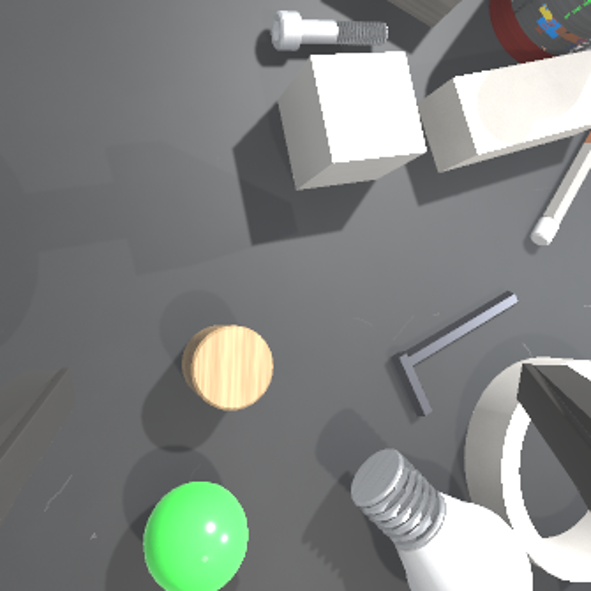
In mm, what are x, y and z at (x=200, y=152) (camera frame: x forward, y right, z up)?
(206, -39, 59)

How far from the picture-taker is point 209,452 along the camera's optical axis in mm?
202

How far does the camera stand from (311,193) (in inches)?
8.72

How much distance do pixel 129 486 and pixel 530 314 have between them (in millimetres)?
198

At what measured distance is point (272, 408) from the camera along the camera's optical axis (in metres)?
0.21

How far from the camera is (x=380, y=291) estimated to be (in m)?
0.23

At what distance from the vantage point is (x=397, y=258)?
234 mm

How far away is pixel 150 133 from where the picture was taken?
0.20m

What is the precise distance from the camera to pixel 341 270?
224 millimetres

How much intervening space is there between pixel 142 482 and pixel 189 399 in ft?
0.11

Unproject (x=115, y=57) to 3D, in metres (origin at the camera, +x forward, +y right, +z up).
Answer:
(0.197, -0.071, 0.094)

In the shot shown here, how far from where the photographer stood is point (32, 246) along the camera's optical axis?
18.4 cm

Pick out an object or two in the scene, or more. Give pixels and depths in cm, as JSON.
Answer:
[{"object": "cylinder", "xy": [228, 366], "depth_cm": 17.7}, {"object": "cube", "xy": [350, 119], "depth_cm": 18.5}, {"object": "bolt", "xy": [323, 32], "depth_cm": 21.4}, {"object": "hex key", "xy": [441, 343], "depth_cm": 23.1}, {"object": "bulb", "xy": [447, 549], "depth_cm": 19.0}, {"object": "block", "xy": [517, 108], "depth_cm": 22.6}]
